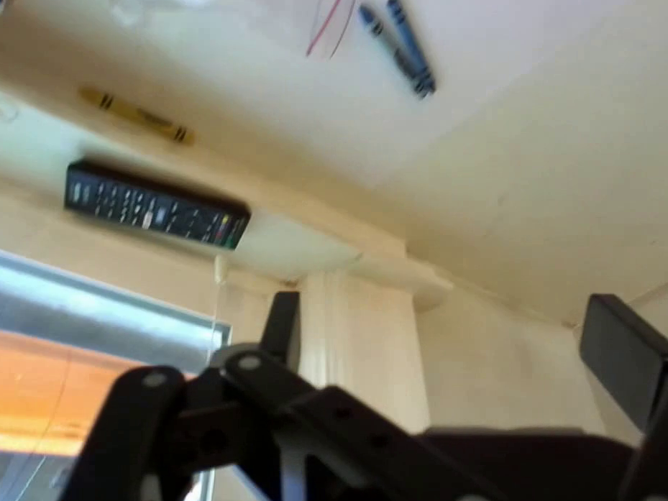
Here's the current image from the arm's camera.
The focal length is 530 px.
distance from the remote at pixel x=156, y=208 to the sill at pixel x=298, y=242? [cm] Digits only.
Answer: 12.2
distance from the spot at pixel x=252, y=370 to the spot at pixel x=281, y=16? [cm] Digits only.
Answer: 31.8
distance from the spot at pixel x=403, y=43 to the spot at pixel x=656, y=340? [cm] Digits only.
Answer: 31.6
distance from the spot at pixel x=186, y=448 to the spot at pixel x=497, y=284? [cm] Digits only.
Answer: 58.8
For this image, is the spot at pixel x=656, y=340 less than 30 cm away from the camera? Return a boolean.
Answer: True
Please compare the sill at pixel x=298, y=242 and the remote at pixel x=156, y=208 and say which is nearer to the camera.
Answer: remote
